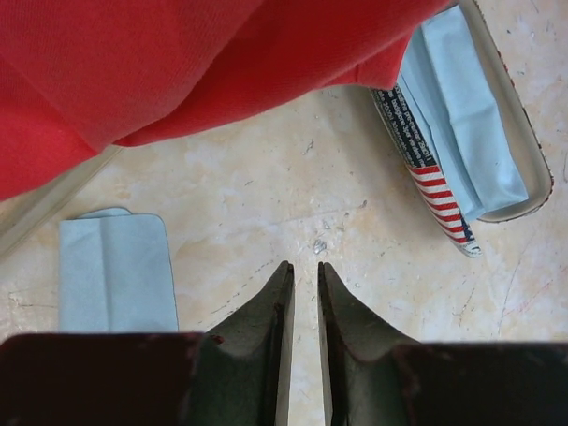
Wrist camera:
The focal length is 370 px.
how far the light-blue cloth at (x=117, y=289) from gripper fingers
11.8 cm.

